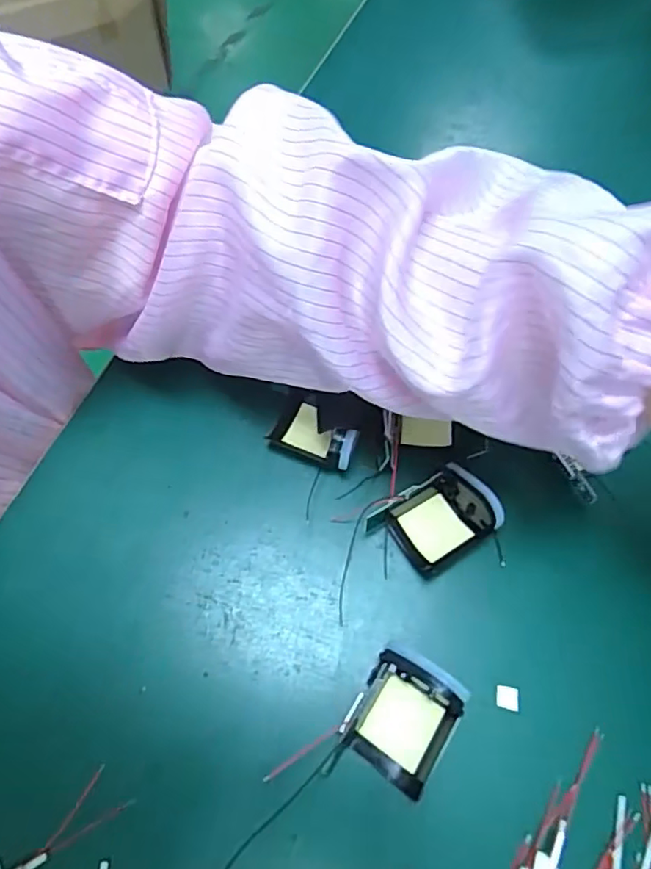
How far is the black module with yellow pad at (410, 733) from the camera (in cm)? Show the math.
Edges: (431, 663), (373, 769)
Actual size ≈ 4.6 cm
Size in pixels = sqrt((431 - 373)^2 + (769 - 663)^2) = 121 px
Focal length ≈ 580 px
Depth = focal length * actual size / size in pixels = 580 * 4.6 / 121 = 22.0 cm
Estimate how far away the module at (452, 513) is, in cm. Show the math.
Edges: (402, 551), (488, 486)
Actual size ≈ 4.8 cm
Size in pixels = sqrt((488 - 402)^2 + (551 - 486)^2) = 108 px
Depth = focal length * actual size / size in pixels = 580 * 4.8 / 108 = 25.8 cm
